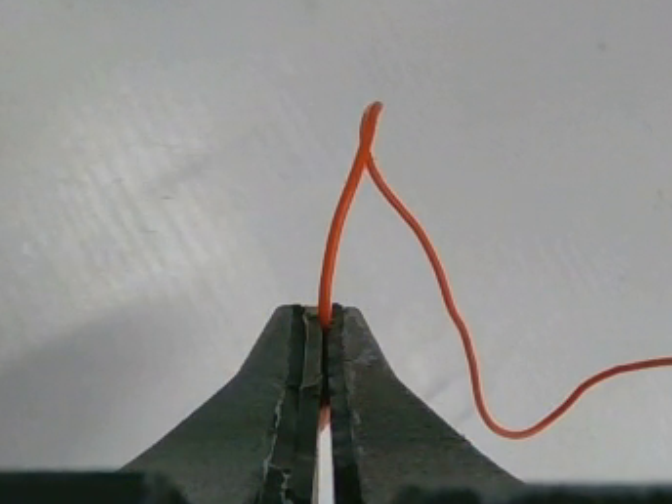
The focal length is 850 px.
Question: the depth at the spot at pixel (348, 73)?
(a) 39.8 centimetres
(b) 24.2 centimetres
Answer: b

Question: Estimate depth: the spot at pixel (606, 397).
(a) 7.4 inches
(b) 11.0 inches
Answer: b

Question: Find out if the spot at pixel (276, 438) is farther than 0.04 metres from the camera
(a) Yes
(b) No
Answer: a

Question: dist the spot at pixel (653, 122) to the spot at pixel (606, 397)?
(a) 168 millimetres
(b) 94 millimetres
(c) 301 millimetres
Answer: b

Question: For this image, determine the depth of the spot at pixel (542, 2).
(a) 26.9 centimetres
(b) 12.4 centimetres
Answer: a

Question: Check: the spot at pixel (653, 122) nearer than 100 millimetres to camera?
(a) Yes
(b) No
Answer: b

